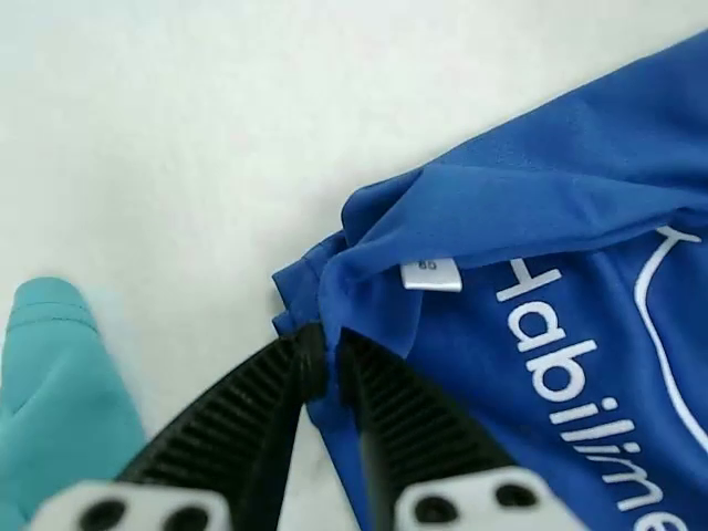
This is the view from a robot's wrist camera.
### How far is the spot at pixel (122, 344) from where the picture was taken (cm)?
19.2 centimeters

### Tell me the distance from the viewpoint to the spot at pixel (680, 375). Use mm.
145 millimeters

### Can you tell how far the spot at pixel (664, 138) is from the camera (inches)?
5.8 inches

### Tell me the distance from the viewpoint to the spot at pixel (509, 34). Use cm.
16.5 centimeters

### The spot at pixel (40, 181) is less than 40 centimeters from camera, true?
yes

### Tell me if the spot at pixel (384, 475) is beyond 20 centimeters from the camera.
no

